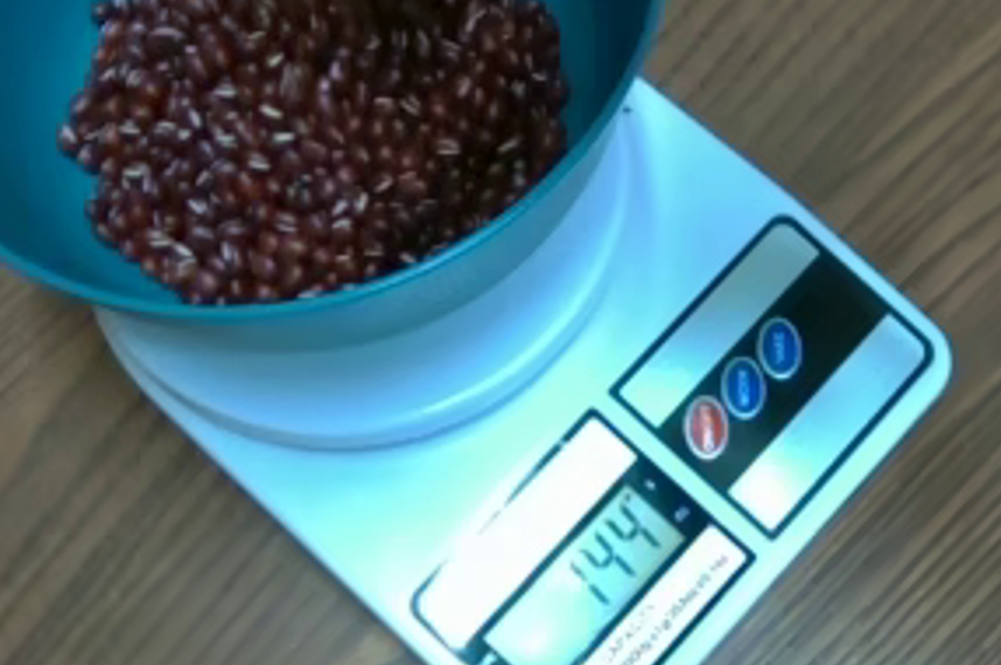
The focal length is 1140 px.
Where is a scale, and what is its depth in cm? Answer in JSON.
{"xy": [561, 470], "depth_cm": 28.2}
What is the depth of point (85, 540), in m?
0.303
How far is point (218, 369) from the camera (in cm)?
26.9
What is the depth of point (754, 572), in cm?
28.1
